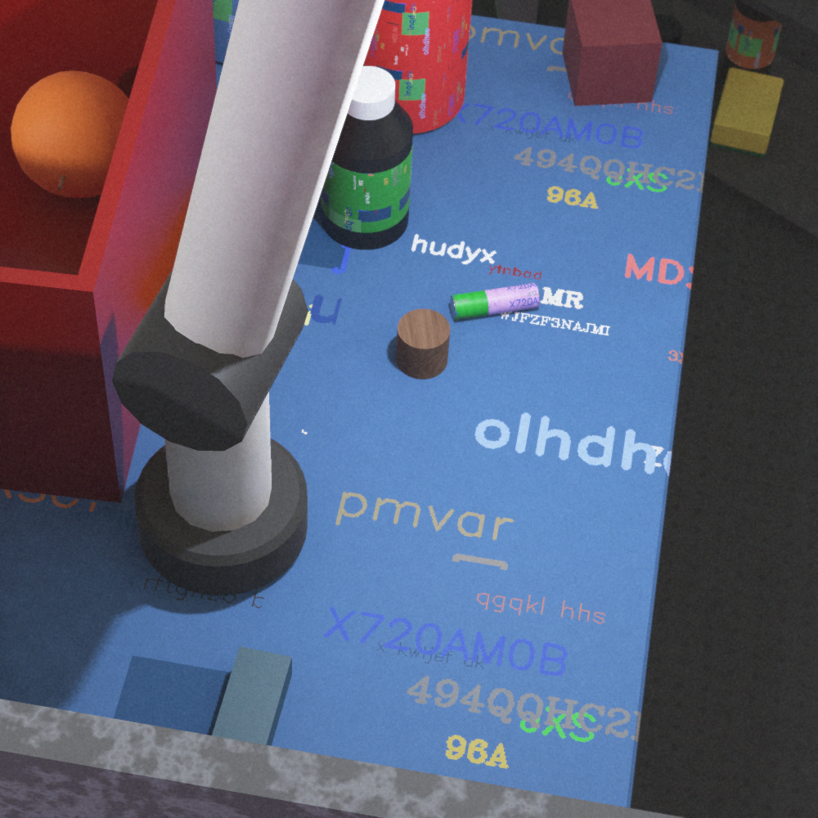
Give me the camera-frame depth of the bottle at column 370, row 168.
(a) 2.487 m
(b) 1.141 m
b
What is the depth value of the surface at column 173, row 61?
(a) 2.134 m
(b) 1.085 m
b
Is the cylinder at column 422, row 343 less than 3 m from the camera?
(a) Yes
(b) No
a
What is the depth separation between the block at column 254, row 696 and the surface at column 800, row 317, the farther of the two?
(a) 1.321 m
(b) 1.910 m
a
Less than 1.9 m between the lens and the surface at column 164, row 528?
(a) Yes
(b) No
a
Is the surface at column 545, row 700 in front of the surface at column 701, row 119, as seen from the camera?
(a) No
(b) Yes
b
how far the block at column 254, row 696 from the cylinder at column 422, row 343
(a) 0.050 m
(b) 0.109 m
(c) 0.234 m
c
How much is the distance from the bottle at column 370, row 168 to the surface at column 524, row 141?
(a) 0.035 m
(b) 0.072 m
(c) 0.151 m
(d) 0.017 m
c
